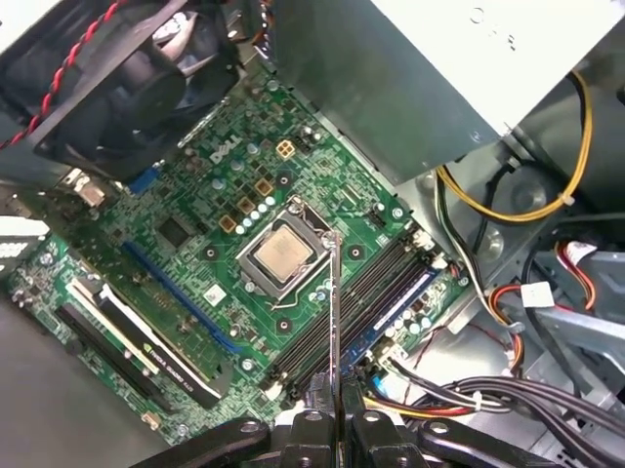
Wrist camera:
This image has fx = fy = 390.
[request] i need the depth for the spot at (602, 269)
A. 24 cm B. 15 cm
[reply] A
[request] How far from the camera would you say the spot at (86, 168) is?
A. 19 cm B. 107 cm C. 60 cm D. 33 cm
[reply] A
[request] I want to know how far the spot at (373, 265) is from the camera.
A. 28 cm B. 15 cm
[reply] A
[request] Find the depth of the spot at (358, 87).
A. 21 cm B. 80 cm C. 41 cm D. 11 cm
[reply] A
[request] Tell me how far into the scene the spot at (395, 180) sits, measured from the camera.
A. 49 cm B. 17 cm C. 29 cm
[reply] C
